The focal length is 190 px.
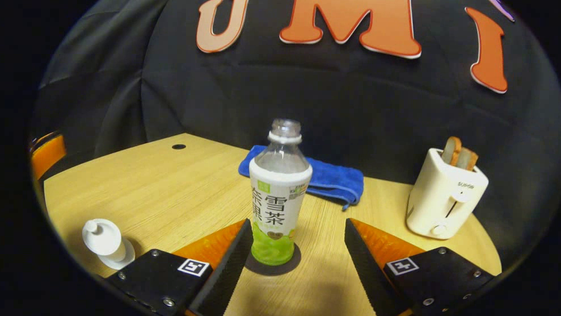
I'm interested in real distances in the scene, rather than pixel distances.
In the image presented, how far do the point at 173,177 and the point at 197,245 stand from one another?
373 millimetres

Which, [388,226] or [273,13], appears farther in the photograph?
[273,13]

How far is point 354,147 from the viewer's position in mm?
448

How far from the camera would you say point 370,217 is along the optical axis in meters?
0.329

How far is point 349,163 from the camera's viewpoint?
47.8 centimetres

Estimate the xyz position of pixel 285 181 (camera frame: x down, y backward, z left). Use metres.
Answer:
(0.020, -0.139, -0.003)

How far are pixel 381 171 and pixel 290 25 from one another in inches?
20.44

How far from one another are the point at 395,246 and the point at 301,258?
19.1 centimetres

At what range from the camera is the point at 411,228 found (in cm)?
26.8

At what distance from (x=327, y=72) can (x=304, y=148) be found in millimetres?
240

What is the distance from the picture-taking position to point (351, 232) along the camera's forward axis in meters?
0.124

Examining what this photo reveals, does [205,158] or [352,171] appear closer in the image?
[352,171]

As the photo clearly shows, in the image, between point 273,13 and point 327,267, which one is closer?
point 327,267

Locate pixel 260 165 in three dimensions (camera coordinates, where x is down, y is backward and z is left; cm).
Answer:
(0.7, -14.6, 1.6)

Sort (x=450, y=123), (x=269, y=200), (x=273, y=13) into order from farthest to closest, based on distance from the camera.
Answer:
(x=273, y=13)
(x=450, y=123)
(x=269, y=200)

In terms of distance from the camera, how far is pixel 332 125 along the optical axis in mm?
444

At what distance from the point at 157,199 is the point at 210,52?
1.815ft

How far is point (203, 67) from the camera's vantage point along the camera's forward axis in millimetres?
550

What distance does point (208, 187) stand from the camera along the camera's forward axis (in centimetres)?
38.2

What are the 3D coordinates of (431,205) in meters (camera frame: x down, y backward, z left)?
(0.101, -0.225, -0.257)

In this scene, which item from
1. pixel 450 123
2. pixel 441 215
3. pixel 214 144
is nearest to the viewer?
pixel 441 215

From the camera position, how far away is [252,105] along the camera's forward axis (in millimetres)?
522

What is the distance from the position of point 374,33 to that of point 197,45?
2.018 ft
